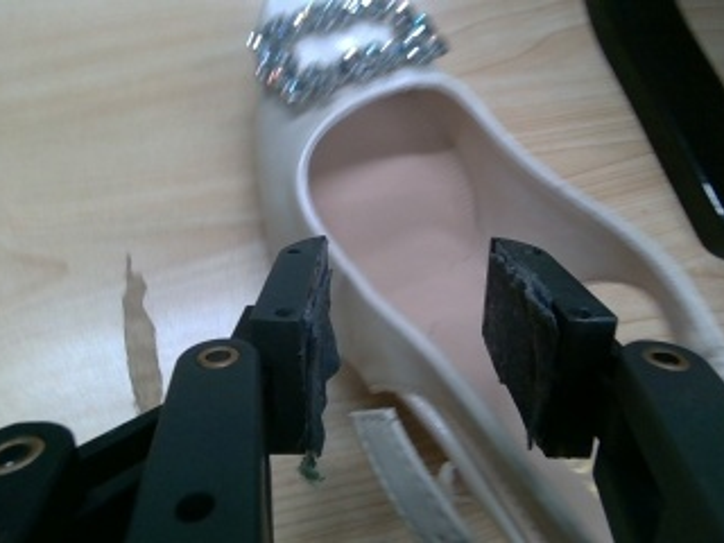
In this picture, how far from the camera is the spot at pixel (630, 381)?
(a) 2.7 inches (b) 1.3 inches
Answer: a
camera to the spot at pixel (451, 197) longer than camera to the spot at pixel (623, 44)?
(a) Yes (b) No
Answer: b
If I'm looking through this camera, how far away is the spot at pixel (179, 204)?
(a) 4.2 inches (b) 6.7 inches
Answer: b
Could you estimate how far the spot at pixel (62, 360) is from the camera?
(a) 5.8 inches (b) 12.5 inches
Answer: a
The spot at pixel (317, 487) is how far from the camera?
(a) 5.8 inches (b) 11.9 inches (c) 24.1 inches (d) 2.9 inches
Answer: a
Estimate the camera's range to the spot at pixel (360, 188).
(a) 14.0 inches (b) 7.2 inches (c) 1.9 inches (d) 3.8 inches
Answer: b
How far is the spot at pixel (62, 360) to the spot at pixel (317, 487)?
(a) 3.4 inches (b) 2.2 inches
Answer: a
